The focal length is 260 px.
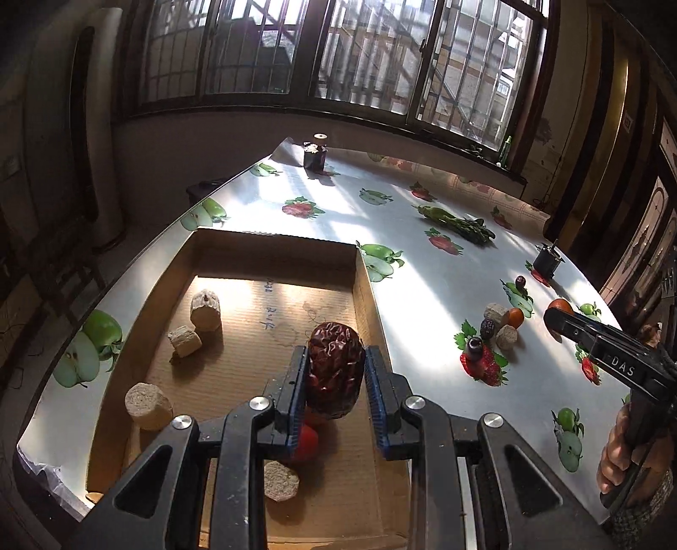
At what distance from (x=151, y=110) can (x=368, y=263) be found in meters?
1.886

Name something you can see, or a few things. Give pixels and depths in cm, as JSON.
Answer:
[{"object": "open cardboard box", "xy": [271, 250], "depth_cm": 30.0}, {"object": "orange", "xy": [516, 318], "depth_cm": 28.5}, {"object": "wrinkled dark red date", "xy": [335, 368], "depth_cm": 10.5}, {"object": "red fruit", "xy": [306, 442], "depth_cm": 14.3}]

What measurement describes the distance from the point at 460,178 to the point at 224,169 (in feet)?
4.156

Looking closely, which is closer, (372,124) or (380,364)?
(380,364)

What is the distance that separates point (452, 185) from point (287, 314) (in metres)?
0.640

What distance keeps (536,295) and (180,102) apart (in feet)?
6.349

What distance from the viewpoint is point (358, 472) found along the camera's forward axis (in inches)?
6.01

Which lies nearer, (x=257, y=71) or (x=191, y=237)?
(x=191, y=237)

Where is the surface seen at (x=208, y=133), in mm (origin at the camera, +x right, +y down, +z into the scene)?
(-738, -869, 1169)

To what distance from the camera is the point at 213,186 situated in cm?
109.0

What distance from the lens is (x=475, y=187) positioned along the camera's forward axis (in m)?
0.649

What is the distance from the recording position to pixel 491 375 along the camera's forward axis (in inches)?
9.48

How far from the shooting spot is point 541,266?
461 mm

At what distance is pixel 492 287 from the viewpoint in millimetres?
374

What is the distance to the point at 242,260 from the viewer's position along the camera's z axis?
30.0 cm

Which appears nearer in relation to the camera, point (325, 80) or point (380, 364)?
point (380, 364)

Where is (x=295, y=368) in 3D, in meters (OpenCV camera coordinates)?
(-0.016, 0.032, 0.096)

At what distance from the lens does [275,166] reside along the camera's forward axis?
0.586 meters
